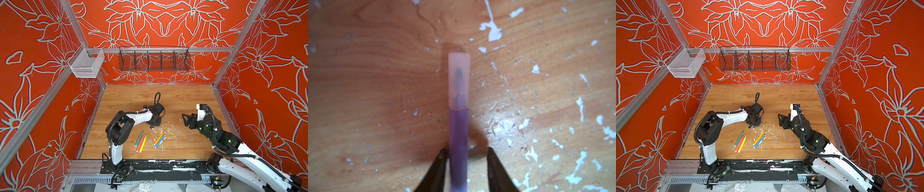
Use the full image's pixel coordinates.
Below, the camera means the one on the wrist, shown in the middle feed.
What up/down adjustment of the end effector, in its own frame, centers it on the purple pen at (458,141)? It's 1.9 cm up.
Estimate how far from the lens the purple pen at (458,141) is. Close to 8.3 cm.
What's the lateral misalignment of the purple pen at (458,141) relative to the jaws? Around 0.4 cm to the left.
